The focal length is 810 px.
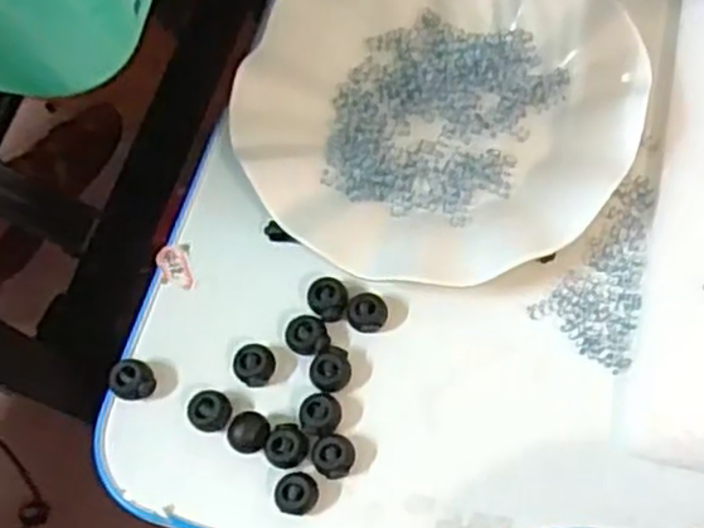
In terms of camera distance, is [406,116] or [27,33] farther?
[406,116]

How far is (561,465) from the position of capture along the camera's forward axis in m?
0.331

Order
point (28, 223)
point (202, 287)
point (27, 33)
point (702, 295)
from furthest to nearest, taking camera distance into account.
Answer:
1. point (28, 223)
2. point (202, 287)
3. point (702, 295)
4. point (27, 33)

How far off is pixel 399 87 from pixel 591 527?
0.228 m

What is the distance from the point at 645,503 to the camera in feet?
1.041

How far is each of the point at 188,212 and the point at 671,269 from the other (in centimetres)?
23.0

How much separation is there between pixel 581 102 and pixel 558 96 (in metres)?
0.012

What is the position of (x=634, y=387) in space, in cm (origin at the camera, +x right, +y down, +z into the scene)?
(12.4, 5.4, 33.6)

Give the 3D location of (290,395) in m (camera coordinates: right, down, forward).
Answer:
(-0.026, 0.059, 0.364)

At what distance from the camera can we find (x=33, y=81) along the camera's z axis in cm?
31.3

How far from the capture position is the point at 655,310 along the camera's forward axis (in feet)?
1.128

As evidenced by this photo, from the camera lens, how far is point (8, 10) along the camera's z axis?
0.915 ft

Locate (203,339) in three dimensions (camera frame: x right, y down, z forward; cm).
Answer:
(-6.5, 3.6, 38.2)

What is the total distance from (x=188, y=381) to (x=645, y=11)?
0.951 feet

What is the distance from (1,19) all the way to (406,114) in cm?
17.9

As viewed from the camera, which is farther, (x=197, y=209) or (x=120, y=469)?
(x=197, y=209)

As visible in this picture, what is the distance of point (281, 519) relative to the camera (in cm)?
34.4

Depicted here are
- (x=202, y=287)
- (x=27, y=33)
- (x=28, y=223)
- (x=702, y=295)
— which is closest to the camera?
(x=27, y=33)

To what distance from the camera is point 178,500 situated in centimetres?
35.6

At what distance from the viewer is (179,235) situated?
0.404 meters

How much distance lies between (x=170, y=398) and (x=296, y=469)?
0.068 m

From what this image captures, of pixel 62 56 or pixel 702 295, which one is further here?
pixel 702 295

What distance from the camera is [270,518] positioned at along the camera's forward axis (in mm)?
344
